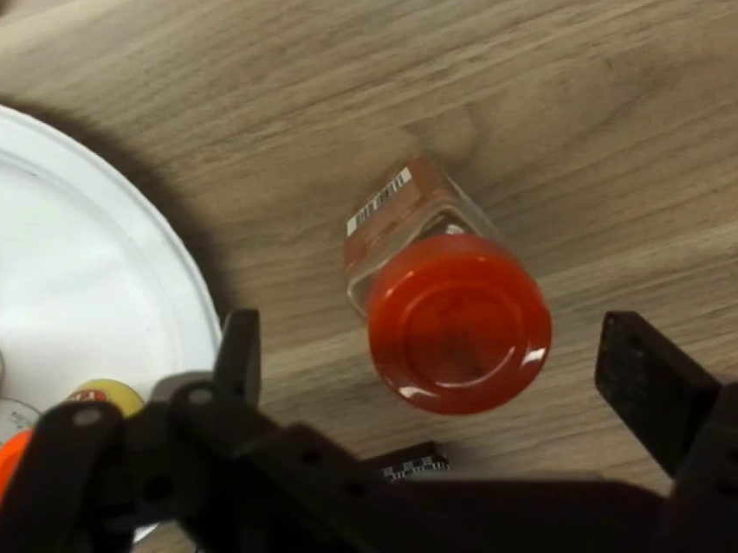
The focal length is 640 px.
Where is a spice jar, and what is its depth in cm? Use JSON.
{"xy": [442, 290], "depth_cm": 14.8}
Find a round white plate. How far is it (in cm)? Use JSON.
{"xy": [49, 260], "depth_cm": 26.8}
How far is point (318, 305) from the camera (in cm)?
27.0
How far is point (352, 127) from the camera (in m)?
0.245
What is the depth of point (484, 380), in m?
0.155
